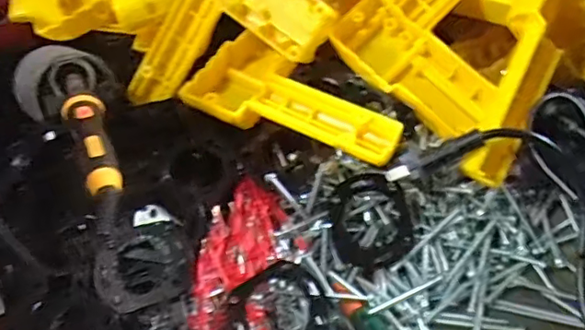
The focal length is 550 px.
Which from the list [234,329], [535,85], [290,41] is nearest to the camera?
[234,329]

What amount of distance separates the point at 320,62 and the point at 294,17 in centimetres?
3.7

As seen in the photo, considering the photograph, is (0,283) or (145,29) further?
(145,29)

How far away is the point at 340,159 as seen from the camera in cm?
36.5

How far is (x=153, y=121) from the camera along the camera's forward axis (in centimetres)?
37.3

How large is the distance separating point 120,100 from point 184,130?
62 millimetres

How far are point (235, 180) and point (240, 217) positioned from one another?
0.025 metres

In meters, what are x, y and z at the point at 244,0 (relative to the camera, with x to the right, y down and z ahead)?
(-0.034, -0.115, 0.388)

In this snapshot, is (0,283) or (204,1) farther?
(204,1)

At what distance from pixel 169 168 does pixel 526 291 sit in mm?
235

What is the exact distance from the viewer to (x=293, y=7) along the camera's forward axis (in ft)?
1.252

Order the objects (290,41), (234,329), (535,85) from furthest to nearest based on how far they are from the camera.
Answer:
(290,41)
(535,85)
(234,329)

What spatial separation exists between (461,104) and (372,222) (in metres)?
0.099

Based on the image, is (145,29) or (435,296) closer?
(435,296)

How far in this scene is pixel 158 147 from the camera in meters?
0.364

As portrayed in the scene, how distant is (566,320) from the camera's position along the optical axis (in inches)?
12.72

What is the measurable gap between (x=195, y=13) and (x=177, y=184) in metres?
0.127

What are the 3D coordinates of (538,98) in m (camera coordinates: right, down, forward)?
(0.152, -0.041, 0.342)

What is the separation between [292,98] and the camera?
14.67 inches

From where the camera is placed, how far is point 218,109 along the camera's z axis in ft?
1.185

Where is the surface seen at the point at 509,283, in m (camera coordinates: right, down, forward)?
(0.134, 0.073, 0.342)

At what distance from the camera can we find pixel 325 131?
35.2cm

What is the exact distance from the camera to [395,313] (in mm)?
321
